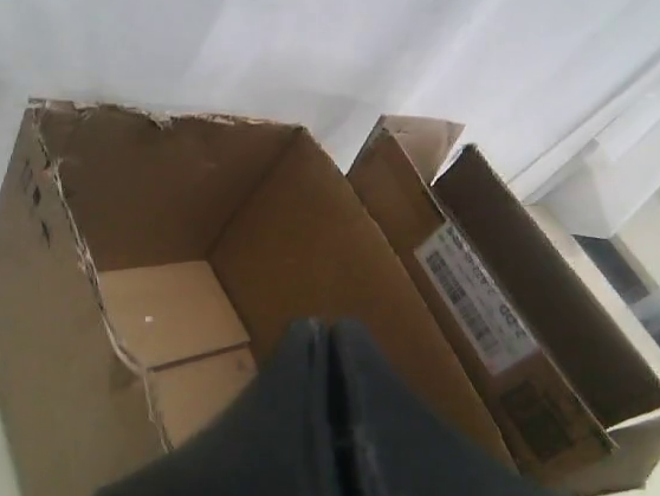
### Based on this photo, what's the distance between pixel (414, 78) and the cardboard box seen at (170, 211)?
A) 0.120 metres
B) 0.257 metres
B

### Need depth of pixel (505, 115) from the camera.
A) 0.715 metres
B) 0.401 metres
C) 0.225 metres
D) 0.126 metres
A

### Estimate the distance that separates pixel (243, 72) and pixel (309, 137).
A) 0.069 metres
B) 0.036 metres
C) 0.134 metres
A

